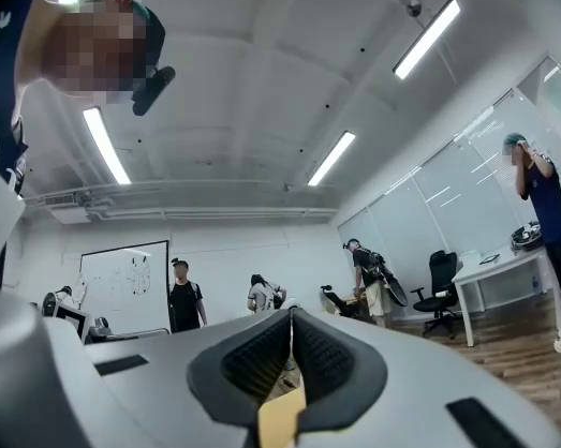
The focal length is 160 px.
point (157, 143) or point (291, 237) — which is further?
point (291, 237)

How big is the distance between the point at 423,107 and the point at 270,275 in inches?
174.84

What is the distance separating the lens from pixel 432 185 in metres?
1.98

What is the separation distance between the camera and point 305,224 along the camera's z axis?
430.0 cm

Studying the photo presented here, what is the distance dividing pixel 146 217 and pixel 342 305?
439.6 cm

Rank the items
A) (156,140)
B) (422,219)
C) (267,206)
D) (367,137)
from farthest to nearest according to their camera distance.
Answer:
1. (267,206)
2. (367,137)
3. (156,140)
4. (422,219)

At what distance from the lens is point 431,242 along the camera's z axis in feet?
6.56

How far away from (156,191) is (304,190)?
143.41 inches

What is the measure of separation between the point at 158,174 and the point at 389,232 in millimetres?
5060

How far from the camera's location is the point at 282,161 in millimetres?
3696

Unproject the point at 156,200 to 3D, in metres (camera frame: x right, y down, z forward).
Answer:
(-2.866, -0.547, 3.258)

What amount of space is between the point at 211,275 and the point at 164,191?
2228 mm

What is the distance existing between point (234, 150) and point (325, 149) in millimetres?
1957

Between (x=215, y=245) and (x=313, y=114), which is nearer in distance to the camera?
(x=313, y=114)

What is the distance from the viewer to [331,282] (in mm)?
3702

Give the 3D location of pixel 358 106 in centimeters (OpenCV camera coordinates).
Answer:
(141.1, -219.6, 244.6)

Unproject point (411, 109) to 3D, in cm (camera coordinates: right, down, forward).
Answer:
(234.5, -213.3, 209.2)

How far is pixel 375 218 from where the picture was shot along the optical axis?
3.09 meters

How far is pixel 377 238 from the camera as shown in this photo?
3.07 metres

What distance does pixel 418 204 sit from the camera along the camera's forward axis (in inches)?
87.55

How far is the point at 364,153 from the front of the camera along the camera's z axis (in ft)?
10.68

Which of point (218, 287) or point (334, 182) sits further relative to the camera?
point (334, 182)

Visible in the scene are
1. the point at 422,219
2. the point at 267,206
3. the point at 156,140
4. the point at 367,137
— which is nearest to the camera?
the point at 422,219
